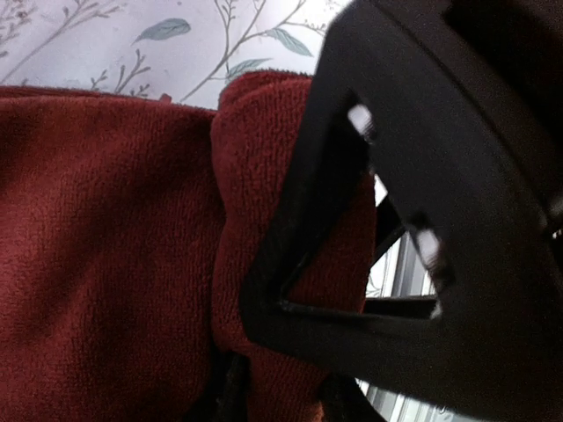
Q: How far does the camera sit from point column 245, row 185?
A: The depth is 2.9 inches.
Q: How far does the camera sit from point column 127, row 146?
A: The depth is 3.4 inches.
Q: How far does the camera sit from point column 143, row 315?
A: The depth is 3.3 inches.
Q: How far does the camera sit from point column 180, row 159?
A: The depth is 3.8 inches.
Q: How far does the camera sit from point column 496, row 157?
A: The depth is 1.1 inches.
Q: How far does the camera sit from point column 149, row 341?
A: The depth is 3.2 inches.
